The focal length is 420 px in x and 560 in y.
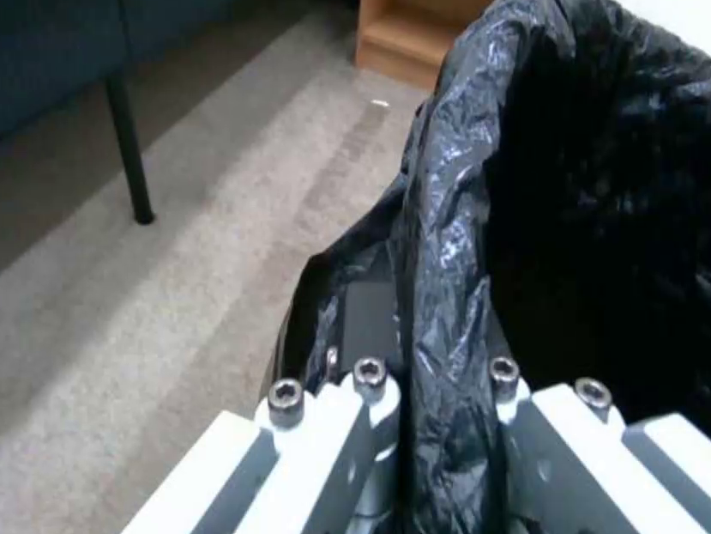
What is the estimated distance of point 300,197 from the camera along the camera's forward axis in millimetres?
723

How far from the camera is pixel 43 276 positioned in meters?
0.56

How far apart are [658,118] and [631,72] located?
20mm

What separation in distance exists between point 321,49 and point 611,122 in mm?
1015

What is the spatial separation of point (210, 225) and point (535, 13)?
593 mm

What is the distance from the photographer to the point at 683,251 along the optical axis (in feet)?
0.60

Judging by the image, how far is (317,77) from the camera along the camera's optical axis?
99.7cm

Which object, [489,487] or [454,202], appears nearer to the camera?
[489,487]

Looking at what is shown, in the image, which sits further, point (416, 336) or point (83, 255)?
point (83, 255)

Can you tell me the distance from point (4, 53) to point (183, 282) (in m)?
0.26

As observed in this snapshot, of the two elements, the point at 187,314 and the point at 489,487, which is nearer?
the point at 489,487

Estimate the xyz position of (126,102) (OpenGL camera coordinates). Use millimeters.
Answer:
(-302, 163, -563)

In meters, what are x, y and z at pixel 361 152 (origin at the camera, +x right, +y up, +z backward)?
(0.012, 0.169, -0.829)

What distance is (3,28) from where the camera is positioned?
1.240ft

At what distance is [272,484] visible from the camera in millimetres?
69

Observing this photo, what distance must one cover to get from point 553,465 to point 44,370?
562mm

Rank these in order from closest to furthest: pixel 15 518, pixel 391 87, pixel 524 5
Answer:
pixel 524 5, pixel 15 518, pixel 391 87

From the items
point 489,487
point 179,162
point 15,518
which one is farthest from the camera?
point 179,162

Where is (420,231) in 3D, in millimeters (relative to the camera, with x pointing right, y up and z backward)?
(16, 7, -103)

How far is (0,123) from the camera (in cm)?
39.9

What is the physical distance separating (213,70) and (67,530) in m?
0.76

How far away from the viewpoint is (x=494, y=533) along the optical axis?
0.08m

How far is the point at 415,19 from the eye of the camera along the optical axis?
113.6 cm
